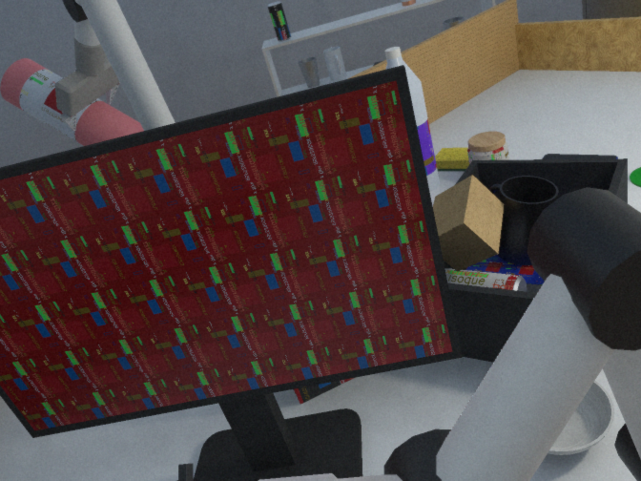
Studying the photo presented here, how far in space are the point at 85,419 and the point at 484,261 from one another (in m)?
0.615

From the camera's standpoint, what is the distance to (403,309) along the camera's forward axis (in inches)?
22.26

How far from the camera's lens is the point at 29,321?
590mm

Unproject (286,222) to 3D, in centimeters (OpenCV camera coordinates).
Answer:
(-3.1, -1.6, 52.1)

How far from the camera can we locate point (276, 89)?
2198mm

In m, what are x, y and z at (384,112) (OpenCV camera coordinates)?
(0.053, -0.105, 0.465)

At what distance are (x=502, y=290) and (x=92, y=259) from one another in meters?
0.472

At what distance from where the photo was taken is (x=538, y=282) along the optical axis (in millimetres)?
831

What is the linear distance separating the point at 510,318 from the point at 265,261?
0.345 meters

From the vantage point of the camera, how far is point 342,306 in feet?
1.858

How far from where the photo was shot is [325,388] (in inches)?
31.75

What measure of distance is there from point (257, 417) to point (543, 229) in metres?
0.438

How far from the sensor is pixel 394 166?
1.602ft

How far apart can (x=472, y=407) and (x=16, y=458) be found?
2.622 feet

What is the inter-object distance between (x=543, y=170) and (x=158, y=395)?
0.718 meters

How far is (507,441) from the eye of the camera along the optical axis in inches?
12.45

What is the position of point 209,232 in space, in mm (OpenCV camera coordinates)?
(-102, -7, 529)

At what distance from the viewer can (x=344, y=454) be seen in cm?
69.5
